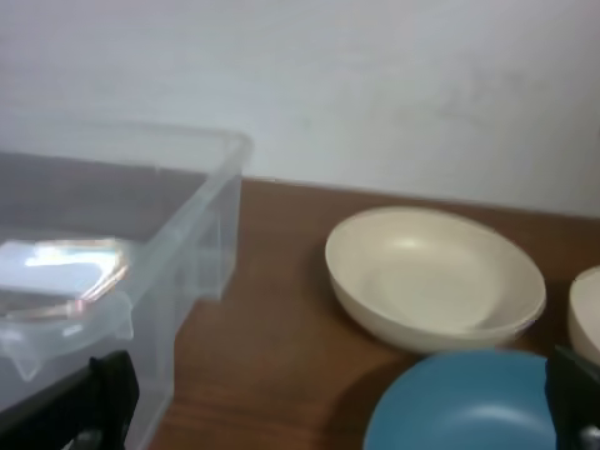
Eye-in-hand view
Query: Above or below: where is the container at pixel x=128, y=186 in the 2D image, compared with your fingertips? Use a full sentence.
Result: The container at pixel x=128, y=186 appears above the fingertips in the 2D image.
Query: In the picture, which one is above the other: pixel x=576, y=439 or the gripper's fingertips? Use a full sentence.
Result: The gripper's fingertips appear above pixel x=576, y=439 in the picture.
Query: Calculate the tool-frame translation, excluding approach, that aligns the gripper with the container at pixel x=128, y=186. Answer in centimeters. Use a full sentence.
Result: To line the gripper up with the container at pixel x=128, y=186 in its own frame, it should move 21.1 centimeters left and 6.7 centimeters down.
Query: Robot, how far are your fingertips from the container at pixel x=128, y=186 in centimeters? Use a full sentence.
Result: The distance from the fingertips to the container at pixel x=128, y=186 is 38.9 centimeters.
